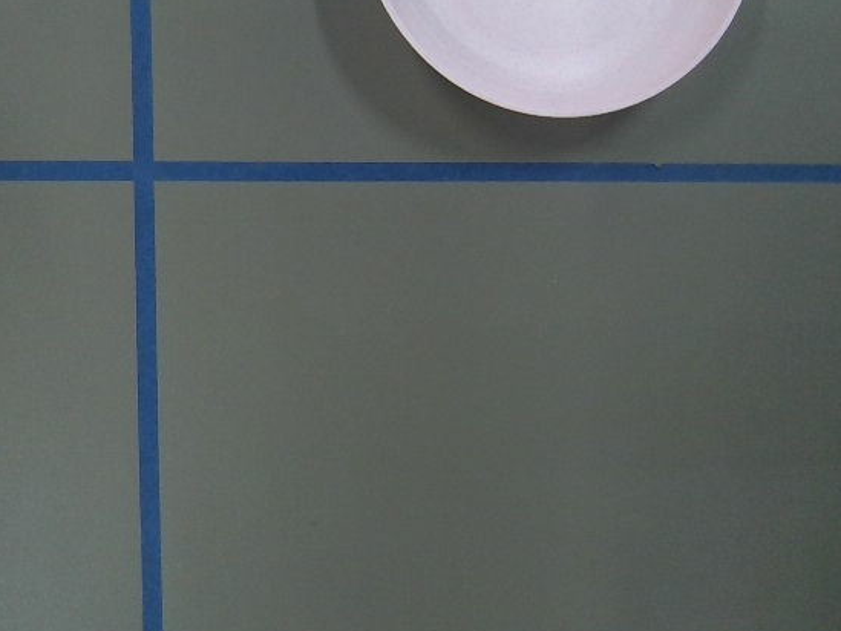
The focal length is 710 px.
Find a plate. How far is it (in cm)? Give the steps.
Location: (555, 23)
Edge pixels: (395, 24), (729, 24)
Apparent span = 729 - 395 = 334 px
Real span ≈ 16.5 cm
Depth = focal length * real span / apparent span = 710 * 16.5 / 334 = 35.1 cm
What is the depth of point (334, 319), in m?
0.369
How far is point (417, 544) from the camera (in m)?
0.377
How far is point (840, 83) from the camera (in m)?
0.384
